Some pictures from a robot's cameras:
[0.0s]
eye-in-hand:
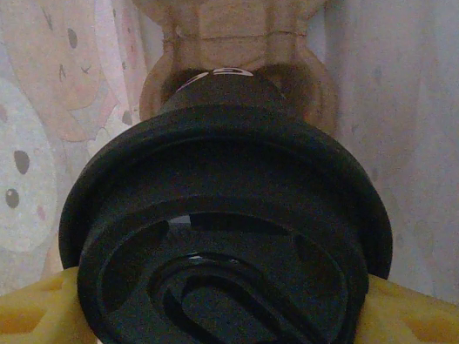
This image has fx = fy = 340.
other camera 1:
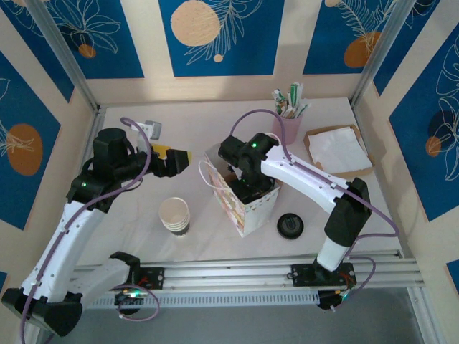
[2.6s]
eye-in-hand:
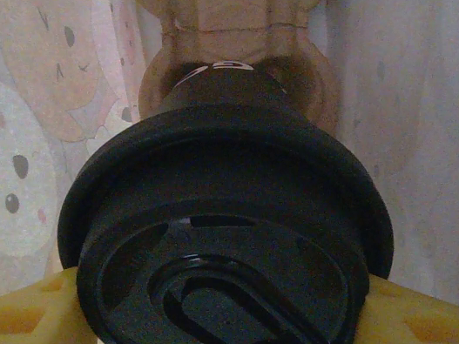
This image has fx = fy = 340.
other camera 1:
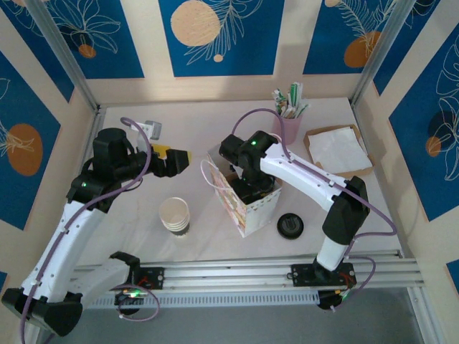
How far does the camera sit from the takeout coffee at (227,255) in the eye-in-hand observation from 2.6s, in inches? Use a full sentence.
From where the picture was taken, the takeout coffee at (227,255) in the eye-in-hand observation from 2.6s is about 2.9 inches away.

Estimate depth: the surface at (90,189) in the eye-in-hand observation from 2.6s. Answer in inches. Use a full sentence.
Measured from the camera, the surface at (90,189) in the eye-in-hand observation from 2.6s is 3.1 inches away.

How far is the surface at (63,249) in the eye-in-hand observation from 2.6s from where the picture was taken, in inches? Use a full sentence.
The surface at (63,249) in the eye-in-hand observation from 2.6s lies at roughly 3.4 inches from the camera.

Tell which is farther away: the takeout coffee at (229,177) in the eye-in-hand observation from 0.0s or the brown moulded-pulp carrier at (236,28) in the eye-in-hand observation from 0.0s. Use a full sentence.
Between the takeout coffee at (229,177) in the eye-in-hand observation from 0.0s and the brown moulded-pulp carrier at (236,28) in the eye-in-hand observation from 0.0s, the more distant from the lens is the brown moulded-pulp carrier.

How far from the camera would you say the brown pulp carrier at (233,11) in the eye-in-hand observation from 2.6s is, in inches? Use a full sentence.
The brown pulp carrier at (233,11) in the eye-in-hand observation from 2.6s lies at roughly 6.3 inches from the camera.

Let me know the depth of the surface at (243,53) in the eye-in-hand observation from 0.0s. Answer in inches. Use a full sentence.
The picture puts the surface at (243,53) in the eye-in-hand observation from 0.0s at a depth of 6.6 inches.

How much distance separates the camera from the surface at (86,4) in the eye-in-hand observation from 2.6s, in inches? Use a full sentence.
The range from the camera to the surface at (86,4) in the eye-in-hand observation from 2.6s is 7.6 inches.

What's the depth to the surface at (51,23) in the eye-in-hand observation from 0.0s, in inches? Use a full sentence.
The estimated depth of the surface at (51,23) in the eye-in-hand observation from 0.0s from the camera is 7.9 inches.

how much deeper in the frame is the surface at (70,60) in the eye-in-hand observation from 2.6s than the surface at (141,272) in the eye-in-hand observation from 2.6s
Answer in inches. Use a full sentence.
Along the viewing axis, the surface at (70,60) in the eye-in-hand observation from 2.6s lies beyond the surface at (141,272) in the eye-in-hand observation from 2.6s by 5.2 inches.

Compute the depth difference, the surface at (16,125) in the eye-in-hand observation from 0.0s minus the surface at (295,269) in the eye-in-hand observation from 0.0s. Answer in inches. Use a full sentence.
The camera's distance to the surface at (16,125) in the eye-in-hand observation from 0.0s is greater than its distance to the surface at (295,269) in the eye-in-hand observation from 0.0s by 6.1 inches.

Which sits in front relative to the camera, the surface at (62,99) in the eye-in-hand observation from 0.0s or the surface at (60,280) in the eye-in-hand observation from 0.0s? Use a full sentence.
Looking at the surface at (62,99) in the eye-in-hand observation from 0.0s and the surface at (60,280) in the eye-in-hand observation from 0.0s, what sits nearer the lens is the surface at (60,280) in the eye-in-hand observation from 0.0s.

